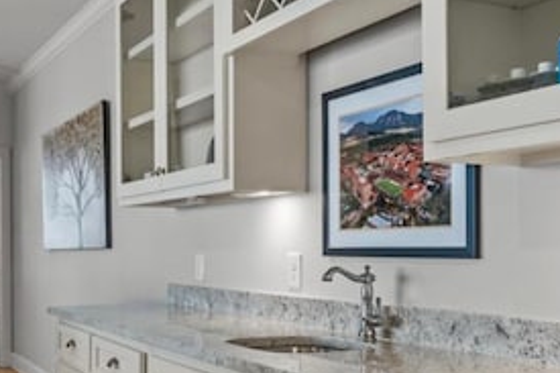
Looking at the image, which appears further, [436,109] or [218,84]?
[218,84]

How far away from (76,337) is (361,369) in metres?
1.66

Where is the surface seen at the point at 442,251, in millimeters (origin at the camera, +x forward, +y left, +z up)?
(2013, -418, -174)

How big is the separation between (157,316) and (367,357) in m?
1.19

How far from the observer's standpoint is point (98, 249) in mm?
4457

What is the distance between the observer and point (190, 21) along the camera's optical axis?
2764 mm

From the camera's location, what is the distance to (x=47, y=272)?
5.47 meters

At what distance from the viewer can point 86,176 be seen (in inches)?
181

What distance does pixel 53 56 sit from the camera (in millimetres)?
5354

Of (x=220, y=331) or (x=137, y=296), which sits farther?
(x=137, y=296)

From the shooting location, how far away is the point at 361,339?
2.12m

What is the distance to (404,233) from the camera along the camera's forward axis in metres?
2.15

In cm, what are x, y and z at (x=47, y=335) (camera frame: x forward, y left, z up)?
(536, 174, -112)

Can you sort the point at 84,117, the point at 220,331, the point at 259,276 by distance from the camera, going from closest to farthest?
the point at 220,331, the point at 259,276, the point at 84,117

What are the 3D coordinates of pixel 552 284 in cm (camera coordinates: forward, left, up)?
(174, -60, -22)

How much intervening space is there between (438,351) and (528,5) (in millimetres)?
849

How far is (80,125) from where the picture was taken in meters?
4.67

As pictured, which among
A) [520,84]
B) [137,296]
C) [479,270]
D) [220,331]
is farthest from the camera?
[137,296]

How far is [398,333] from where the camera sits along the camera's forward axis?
2.11m

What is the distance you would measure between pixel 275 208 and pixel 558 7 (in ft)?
4.48

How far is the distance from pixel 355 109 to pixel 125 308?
4.76 ft

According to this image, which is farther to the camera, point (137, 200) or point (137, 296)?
point (137, 296)

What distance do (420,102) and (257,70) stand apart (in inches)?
23.7
